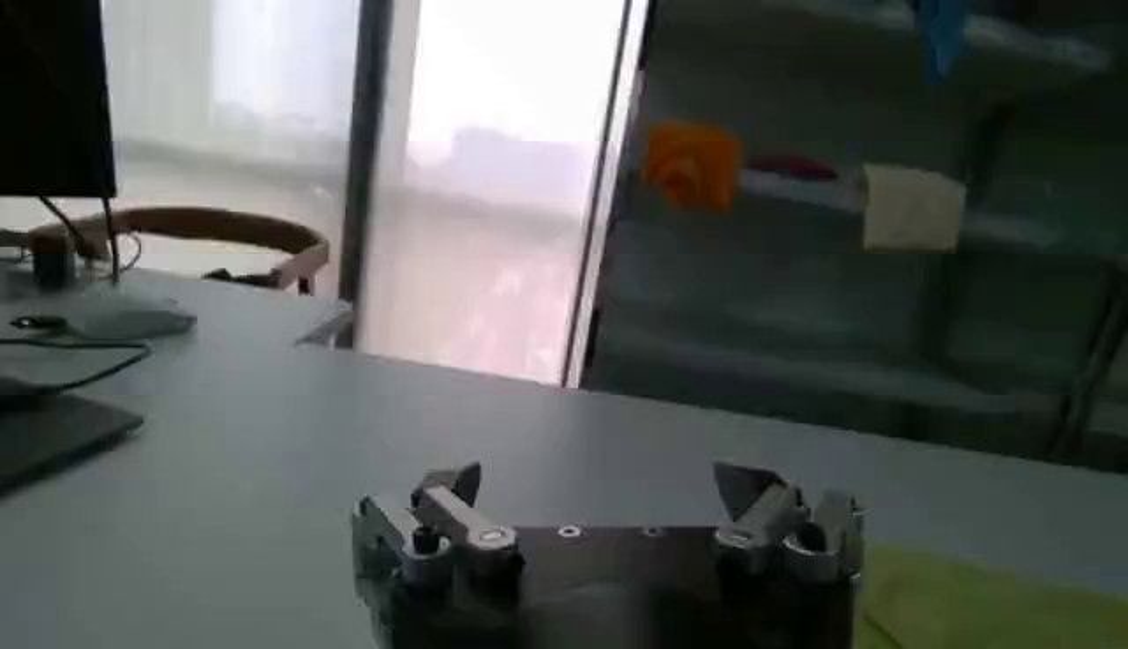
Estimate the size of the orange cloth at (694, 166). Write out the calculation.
Real span: about 18.0 cm
Edges: (645, 159), (737, 172)
Apparent span = sqrt((737 - 645)^2 + (172 - 159)^2) = 93 px
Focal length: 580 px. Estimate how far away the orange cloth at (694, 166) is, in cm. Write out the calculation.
Distance from the camera = focal length * real span / apparent span = 580 * 18.0 / 93 = 112.3 cm
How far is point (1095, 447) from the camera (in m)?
1.648
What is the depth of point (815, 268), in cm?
154.2
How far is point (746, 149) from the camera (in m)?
1.502
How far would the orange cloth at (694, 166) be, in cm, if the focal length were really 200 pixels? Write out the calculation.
Distance from the camera = focal length * real span / apparent span = 200 * 18.0 / 93 = 38.7 cm
